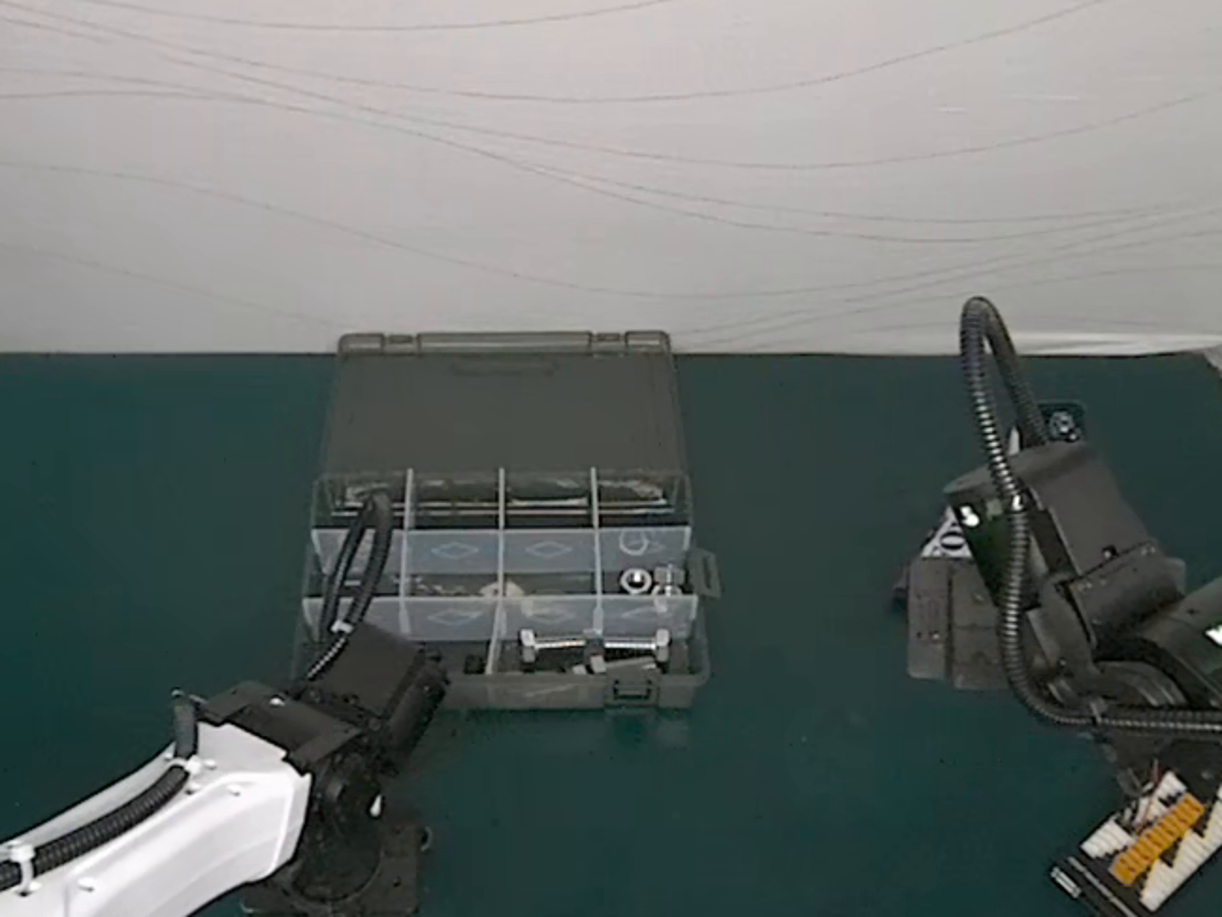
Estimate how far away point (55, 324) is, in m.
1.25
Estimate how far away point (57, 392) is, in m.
1.23
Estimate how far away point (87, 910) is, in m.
0.50
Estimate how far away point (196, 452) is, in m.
1.16
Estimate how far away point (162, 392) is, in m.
1.25
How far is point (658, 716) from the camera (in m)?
1.03
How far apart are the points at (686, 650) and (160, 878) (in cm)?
56.1
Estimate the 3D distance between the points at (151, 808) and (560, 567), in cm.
55.0
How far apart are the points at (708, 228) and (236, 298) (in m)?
0.42
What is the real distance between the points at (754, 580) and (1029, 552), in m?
0.47
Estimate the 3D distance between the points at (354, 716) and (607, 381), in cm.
58.8
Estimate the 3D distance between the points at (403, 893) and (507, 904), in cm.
13.5
